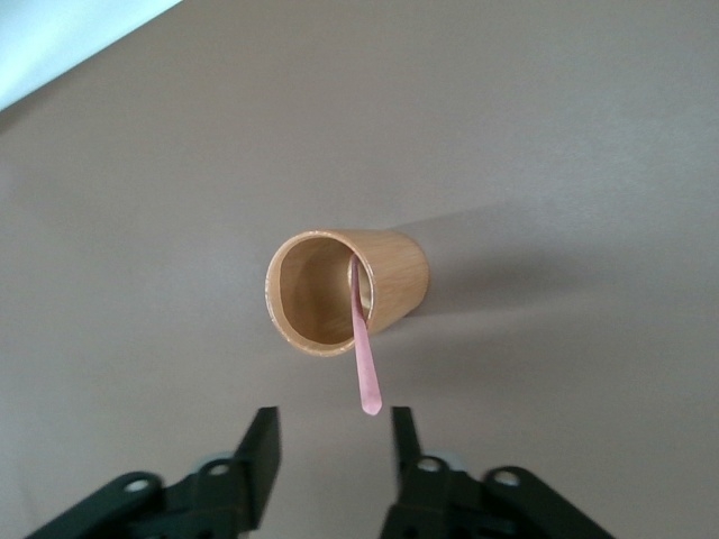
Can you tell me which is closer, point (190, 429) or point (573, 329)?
point (573, 329)

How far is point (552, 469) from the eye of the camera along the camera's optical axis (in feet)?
1.171

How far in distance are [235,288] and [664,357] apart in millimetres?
390

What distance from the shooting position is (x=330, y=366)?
0.427 m

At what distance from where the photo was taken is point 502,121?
349mm

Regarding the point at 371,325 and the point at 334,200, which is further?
the point at 334,200

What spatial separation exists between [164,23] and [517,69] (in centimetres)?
37.8

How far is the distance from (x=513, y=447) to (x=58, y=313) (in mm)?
581

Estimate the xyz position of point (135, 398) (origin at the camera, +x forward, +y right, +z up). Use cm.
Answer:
(53.5, -28.1, -15.7)

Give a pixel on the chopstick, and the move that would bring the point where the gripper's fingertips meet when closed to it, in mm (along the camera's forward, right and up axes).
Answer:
(362, 347), offset (68, 11, 19)

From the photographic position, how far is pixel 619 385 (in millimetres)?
333

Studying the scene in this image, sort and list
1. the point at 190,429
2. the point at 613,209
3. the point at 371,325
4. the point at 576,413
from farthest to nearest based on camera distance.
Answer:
the point at 190,429 → the point at 576,413 → the point at 613,209 → the point at 371,325

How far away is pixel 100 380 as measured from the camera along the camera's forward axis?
1.825 ft

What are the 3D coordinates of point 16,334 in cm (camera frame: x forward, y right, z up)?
(61.3, -49.3, -9.0)

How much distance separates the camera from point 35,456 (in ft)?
2.037

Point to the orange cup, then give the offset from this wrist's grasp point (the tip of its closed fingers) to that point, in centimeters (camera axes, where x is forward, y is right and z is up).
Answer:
(388, 271), offset (12.8, 2.8, 6.0)

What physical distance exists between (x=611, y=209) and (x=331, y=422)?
313mm

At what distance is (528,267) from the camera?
351 mm

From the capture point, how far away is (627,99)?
1.034 ft
